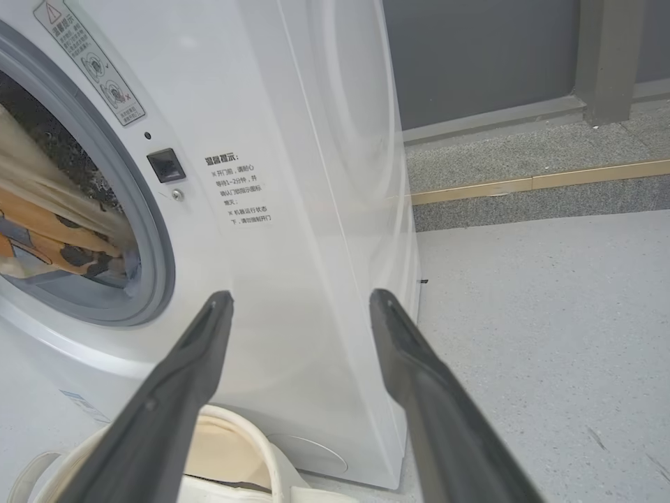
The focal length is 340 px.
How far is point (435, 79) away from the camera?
995 millimetres

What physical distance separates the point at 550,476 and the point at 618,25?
967 millimetres

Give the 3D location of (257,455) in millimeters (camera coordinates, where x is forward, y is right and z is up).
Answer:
(384, -88, -231)

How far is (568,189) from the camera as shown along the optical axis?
2.668ft

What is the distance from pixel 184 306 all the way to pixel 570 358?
57.9cm

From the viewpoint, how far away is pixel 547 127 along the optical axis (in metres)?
0.977

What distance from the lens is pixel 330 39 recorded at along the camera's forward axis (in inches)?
10.51

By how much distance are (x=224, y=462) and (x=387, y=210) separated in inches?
14.70

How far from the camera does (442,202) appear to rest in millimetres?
862

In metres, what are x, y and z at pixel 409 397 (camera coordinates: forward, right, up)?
(0.078, 0.016, -0.032)

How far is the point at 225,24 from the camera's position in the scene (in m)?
0.157

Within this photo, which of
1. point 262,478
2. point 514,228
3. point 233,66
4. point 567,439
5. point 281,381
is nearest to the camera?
point 233,66

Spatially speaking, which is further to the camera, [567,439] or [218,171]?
[567,439]

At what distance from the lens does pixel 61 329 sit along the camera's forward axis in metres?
0.444

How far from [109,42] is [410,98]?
38.75 inches

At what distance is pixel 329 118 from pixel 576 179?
760 mm

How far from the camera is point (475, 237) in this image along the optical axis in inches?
34.20

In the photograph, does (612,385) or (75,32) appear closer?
(75,32)

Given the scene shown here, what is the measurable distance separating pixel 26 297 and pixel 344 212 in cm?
45.7

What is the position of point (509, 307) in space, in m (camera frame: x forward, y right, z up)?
(0.676, 0.323, -0.105)

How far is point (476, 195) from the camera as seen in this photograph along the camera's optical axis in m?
0.853

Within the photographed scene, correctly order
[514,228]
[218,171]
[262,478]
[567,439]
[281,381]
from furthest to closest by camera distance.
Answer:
1. [514,228]
2. [567,439]
3. [262,478]
4. [281,381]
5. [218,171]
